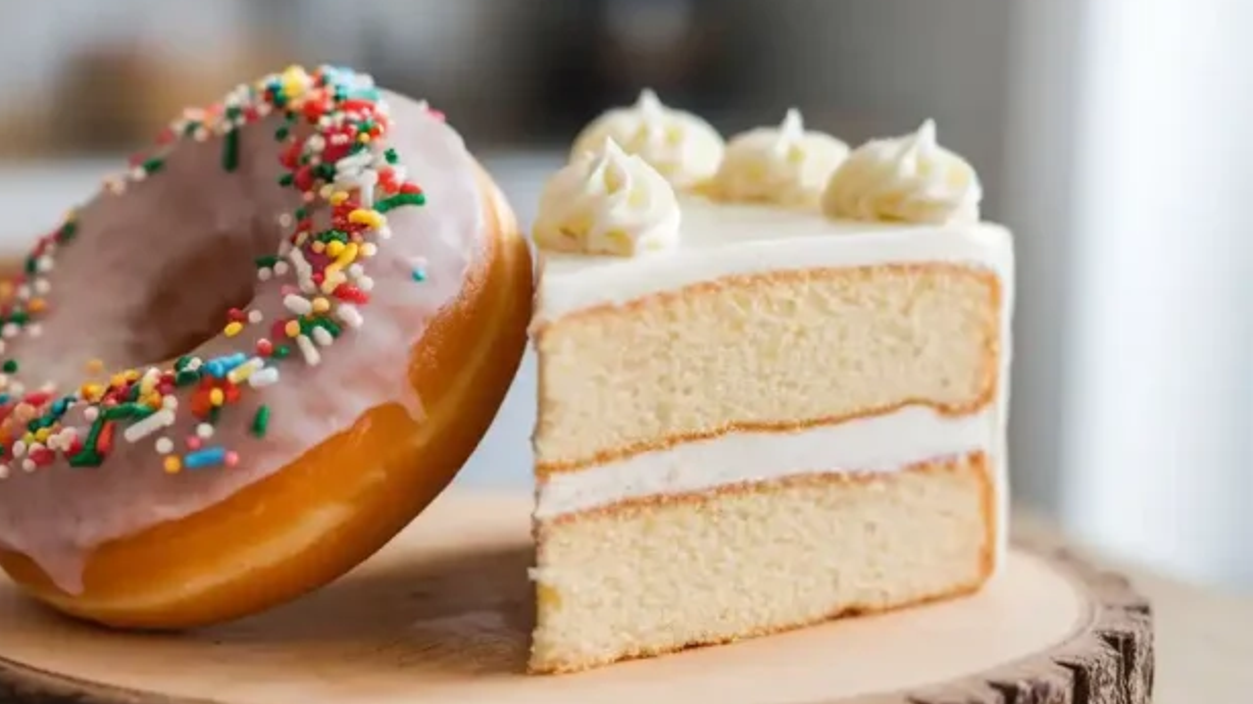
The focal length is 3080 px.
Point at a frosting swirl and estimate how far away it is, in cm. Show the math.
Pixel: (905, 182)
Edges: (825, 188), (980, 182)
Size in the image = sqrt((980 - 825)**2 + (188 - 182)**2) = 155 px
Actual size ~ 2.4 cm
Depth = focal length * actual size / size in the image = 3080 * 2.4 / 155 = 47.7 cm
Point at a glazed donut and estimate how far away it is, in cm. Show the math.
Pixel: (241, 358)
Edges: (1, 562), (474, 162)
Size in the image = sqrt((474 - 1)**2 + (562 - 162)**2) = 619 px
Actual size ~ 8.9 cm
Depth = focal length * actual size / size in the image = 3080 * 8.9 / 619 = 44.3 cm
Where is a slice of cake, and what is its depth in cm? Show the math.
Pixel: (764, 392)
Edges: (588, 666), (927, 123)
Size in the image = sqrt((927 - 588)**2 + (666 - 123)**2) = 640 px
Actual size ~ 9.5 cm
Depth = focal length * actual size / size in the image = 3080 * 9.5 / 640 = 45.7 cm
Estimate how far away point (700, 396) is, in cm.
45.0
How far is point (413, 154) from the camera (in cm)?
45.7
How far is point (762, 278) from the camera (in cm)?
45.4
